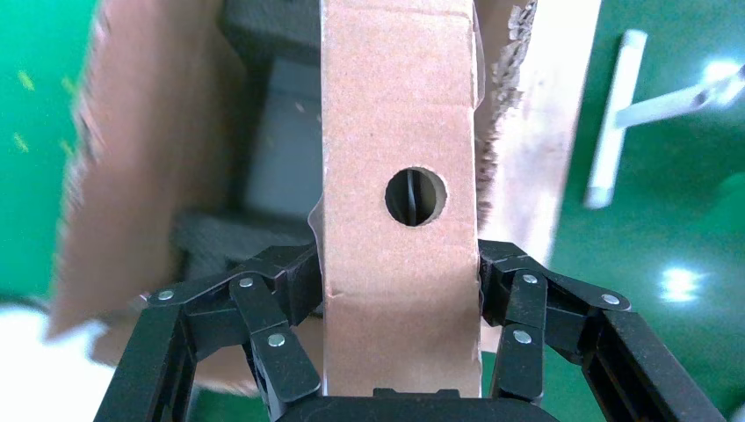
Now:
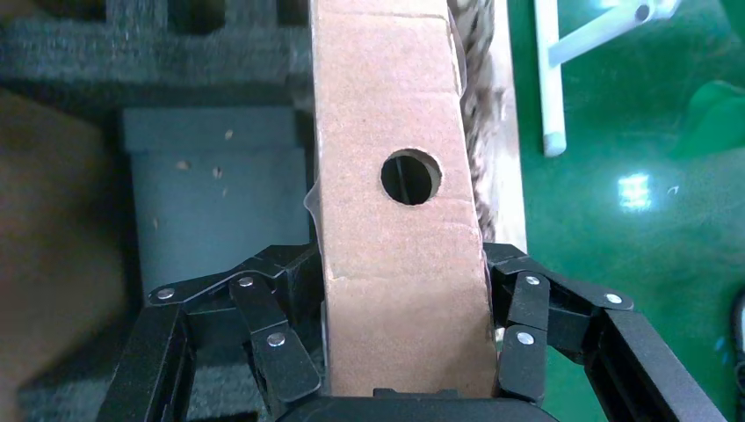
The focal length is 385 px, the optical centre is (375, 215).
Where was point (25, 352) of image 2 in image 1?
[182, 198]
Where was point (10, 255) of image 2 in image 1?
[193, 135]
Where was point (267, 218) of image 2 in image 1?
hidden
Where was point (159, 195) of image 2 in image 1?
[278, 129]
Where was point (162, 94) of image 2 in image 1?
[308, 61]
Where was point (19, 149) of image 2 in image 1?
[215, 73]
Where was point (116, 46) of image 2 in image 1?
[294, 24]
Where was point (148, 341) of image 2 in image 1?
on the gripper
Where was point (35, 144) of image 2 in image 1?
[222, 73]
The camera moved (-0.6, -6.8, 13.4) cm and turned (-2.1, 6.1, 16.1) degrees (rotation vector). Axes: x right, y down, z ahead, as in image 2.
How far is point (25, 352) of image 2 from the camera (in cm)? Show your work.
In image 1: (182, 198)
Lens distortion: small
With the camera's turn undone = (182, 198) rotated by (2.1, -6.1, -16.1) degrees = (129, 246)
Shift in y = 246 − 352 = -106 px
Pixels from centre = 246 − 215 = 31 px
Depth = (focal length × move down − pixels from centre × move ahead) / shift = (385 × (-6.8) − 31 × 13.4) / (-106) = (-2618 − 415.4) / (-106) = -3033.4 / (-106) = 28.6 cm
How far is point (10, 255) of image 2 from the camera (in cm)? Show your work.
In image 1: (193, 135)
Lens distortion: small
With the camera's turn undone = (193, 135) rotated by (2.1, -6.1, -16.1) degrees = (121, 178)
Shift in x = 121 − 10 = 111 px
Pixels from centre = 121 − 375 = -254 px
Depth = (focal length × move right − pixels from centre × move ahead) / shift = (385 × (-0.6) − (-254) × 13.4) / 111 = (-231 − (-3403.6)) / 111 = 3172.6 / 111 = 28.6 cm
